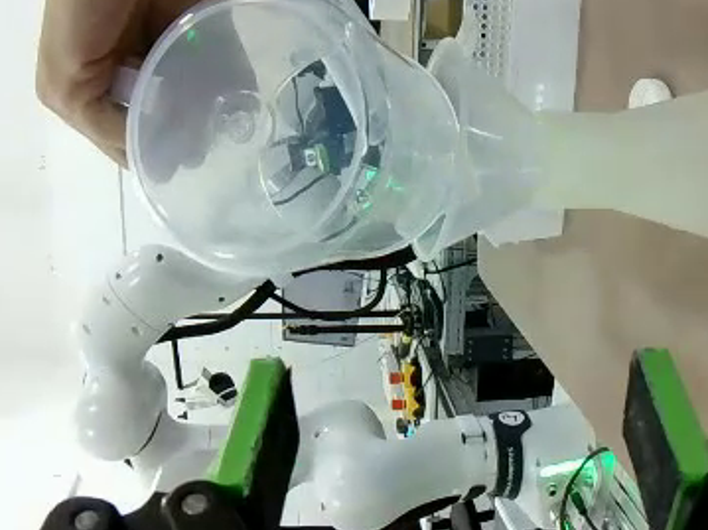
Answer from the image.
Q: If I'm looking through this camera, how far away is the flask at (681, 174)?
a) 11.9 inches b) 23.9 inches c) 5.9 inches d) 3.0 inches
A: a
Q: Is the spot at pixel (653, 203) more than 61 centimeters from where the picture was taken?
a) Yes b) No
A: b
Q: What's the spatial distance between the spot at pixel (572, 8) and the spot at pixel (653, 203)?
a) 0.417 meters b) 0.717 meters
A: a
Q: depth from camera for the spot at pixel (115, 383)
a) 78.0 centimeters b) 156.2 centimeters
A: a
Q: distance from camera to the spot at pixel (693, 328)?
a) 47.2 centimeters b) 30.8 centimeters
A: a
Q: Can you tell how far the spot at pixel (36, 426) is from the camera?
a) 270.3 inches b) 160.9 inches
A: b
